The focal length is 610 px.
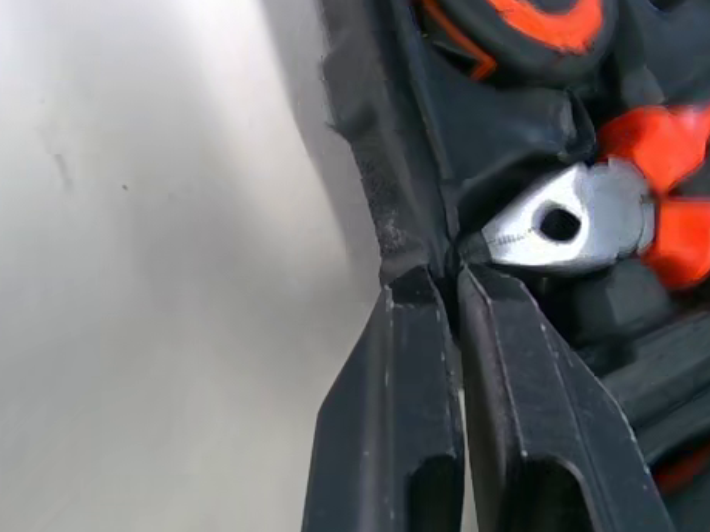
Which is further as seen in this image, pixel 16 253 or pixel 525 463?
pixel 16 253

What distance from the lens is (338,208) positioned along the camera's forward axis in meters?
0.13

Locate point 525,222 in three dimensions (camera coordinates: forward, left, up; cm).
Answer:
(10.4, -3.0, 0.7)

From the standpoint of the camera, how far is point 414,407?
6.3 cm

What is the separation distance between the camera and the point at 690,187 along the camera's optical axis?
0.407ft

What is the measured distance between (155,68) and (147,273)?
4.0 cm

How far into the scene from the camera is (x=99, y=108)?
0.375ft

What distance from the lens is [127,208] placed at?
114 millimetres

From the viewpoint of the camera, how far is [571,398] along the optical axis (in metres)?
0.07

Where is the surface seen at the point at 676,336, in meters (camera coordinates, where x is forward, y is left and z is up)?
(0.109, -0.060, -0.013)

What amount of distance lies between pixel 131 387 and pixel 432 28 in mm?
81

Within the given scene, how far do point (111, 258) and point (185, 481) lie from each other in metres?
0.04

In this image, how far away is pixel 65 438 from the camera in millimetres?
106

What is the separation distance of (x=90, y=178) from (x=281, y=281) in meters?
0.04

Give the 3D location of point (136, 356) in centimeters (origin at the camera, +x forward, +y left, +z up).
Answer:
(11.1, 3.8, -1.6)

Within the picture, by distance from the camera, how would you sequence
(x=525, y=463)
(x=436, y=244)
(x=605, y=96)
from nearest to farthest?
(x=525, y=463), (x=436, y=244), (x=605, y=96)

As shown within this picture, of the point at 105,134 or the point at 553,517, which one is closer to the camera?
the point at 553,517

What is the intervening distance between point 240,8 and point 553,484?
4.33 inches

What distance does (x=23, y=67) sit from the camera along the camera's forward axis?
110 mm

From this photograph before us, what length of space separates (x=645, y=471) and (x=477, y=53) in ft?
0.24

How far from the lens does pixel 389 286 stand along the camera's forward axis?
8.6cm

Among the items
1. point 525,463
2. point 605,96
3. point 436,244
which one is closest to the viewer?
point 525,463
